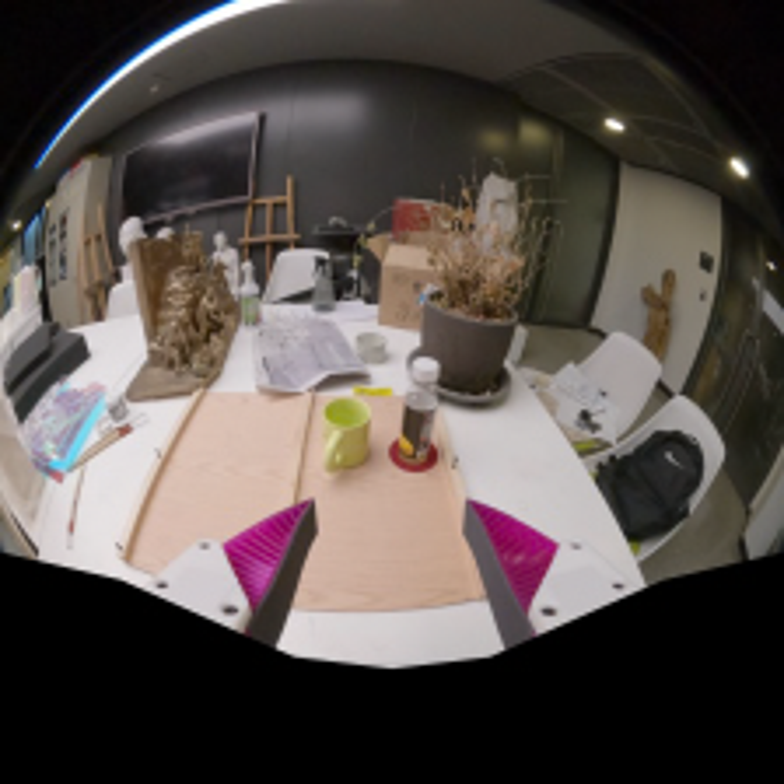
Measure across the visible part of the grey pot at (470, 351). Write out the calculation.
Real size ≈ 19.2 cm
Edges: (420, 339), (501, 358)
Size in the image = √((501 − 420)² + (358 − 339)²) = 83 px
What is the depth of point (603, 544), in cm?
39.1
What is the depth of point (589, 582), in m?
0.07
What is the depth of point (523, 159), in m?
2.11
